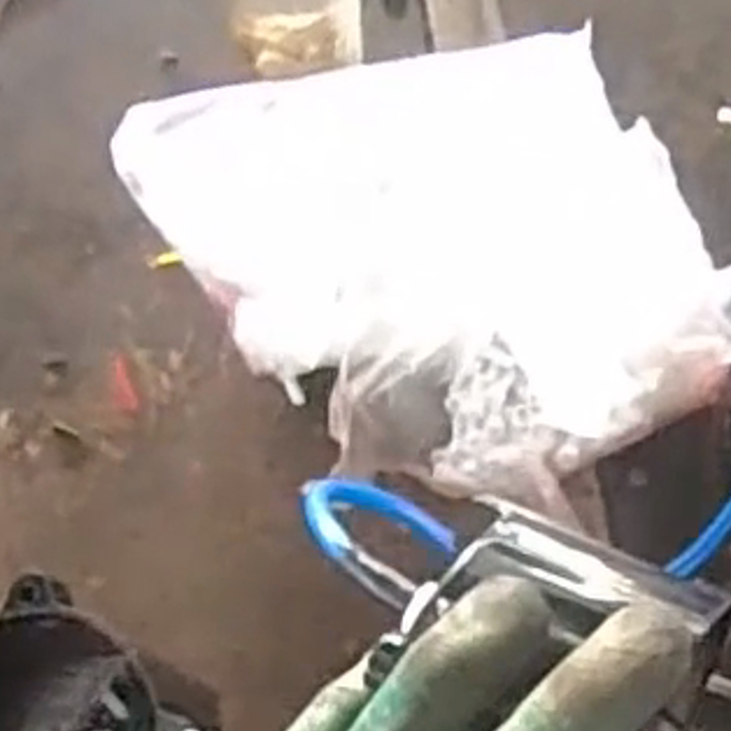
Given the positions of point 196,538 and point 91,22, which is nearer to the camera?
point 196,538

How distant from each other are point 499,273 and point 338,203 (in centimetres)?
7.5

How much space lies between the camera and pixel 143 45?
0.717 meters

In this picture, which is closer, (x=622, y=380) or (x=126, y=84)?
(x=622, y=380)

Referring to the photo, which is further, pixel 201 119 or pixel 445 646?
pixel 201 119

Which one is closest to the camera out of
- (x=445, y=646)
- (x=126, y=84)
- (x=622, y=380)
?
(x=445, y=646)

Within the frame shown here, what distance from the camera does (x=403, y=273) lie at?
2.006ft

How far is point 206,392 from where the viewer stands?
63.3 centimetres

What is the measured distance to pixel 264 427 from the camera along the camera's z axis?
0.627 m

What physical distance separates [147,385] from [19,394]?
0.055 metres

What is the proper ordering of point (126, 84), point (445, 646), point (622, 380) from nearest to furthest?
1. point (445, 646)
2. point (622, 380)
3. point (126, 84)

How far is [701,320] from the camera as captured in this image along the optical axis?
58.8 centimetres

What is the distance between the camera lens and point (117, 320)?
649 millimetres

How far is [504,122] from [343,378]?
5.84 inches

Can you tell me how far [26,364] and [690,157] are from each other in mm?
324

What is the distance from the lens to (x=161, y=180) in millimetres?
620

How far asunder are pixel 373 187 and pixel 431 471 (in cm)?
12.5

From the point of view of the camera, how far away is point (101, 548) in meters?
0.610

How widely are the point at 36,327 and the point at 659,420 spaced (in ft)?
0.925

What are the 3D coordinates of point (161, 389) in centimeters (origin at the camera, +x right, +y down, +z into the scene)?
(-9.0, 1.2, 63.5)

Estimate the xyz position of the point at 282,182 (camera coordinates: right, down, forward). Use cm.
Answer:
(-3.5, -7.7, 61.4)

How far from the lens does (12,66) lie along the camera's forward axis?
0.709 metres

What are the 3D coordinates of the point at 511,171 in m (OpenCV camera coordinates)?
(0.064, -0.085, 0.620)
